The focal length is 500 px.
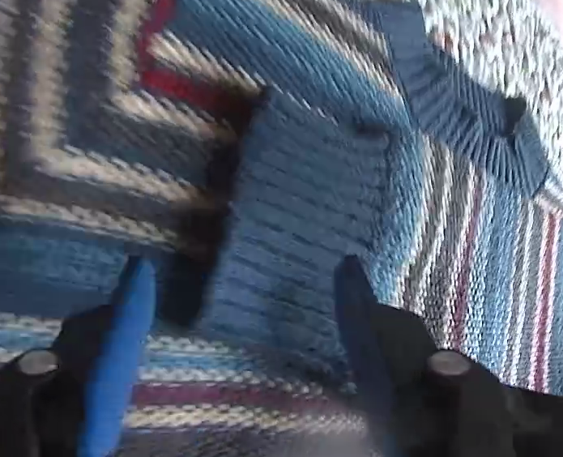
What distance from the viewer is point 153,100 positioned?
15.0cm

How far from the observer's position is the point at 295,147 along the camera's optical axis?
0.181 meters

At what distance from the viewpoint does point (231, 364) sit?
0.554ft

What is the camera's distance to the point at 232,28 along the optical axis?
0.559 feet

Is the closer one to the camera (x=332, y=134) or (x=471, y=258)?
(x=332, y=134)

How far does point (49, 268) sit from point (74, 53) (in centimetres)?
6.4

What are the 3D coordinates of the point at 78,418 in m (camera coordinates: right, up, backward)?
(-0.032, -0.032, -0.073)

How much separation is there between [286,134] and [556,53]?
1.303 ft

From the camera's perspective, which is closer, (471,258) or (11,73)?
(11,73)

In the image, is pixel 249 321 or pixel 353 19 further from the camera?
pixel 353 19

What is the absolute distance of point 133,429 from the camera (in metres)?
0.146

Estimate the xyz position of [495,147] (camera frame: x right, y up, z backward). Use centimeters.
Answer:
(13.7, 4.8, -29.4)

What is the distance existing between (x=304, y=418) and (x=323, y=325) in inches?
1.59

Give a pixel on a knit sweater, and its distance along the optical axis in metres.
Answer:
(14, 70), 0.120 metres

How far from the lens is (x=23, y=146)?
0.123m

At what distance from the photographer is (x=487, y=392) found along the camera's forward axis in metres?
0.077

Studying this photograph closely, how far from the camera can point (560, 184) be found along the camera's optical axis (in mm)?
383

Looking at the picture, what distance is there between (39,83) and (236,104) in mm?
70
